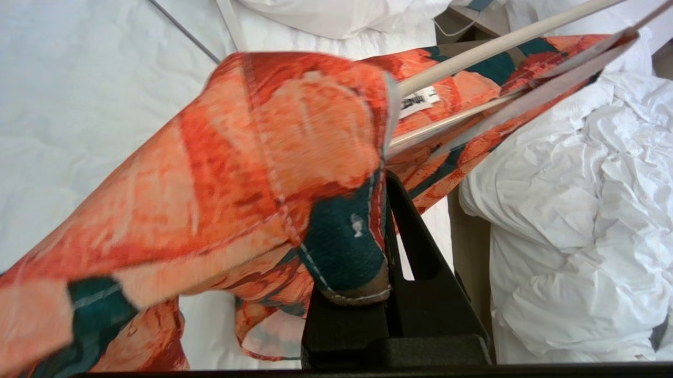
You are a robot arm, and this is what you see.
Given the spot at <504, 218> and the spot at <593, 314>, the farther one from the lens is the spot at <504, 218>.
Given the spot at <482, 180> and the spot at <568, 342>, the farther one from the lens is the spot at <482, 180>.
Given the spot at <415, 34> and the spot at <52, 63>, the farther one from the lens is the spot at <415, 34>.
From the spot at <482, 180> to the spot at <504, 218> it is 16 centimetres.
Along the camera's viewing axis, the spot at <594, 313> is 86 centimetres out.
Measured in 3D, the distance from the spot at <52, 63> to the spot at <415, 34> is 88 centimetres.
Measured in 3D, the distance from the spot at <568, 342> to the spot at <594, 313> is 10 centimetres.
